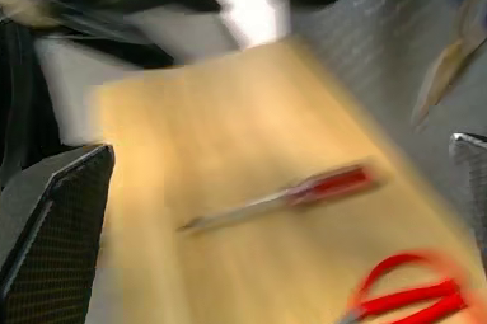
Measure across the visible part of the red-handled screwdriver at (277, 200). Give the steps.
Actual size ≈ 18.1 cm
Edges: (180, 227), (374, 174)
Apparent size = √((374 - 180)² + (227 - 174)²) = 201 px
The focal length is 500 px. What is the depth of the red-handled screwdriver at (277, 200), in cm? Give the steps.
Distance = focal length · actual size / apparent size = 500 · 18.1 / 201 = 45.0 cm
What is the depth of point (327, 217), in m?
0.424
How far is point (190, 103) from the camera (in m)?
0.599
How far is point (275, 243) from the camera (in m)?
0.409
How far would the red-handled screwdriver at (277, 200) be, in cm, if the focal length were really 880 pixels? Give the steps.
Distance = focal length · actual size / apparent size = 880 · 18.1 / 201 = 79.2 cm
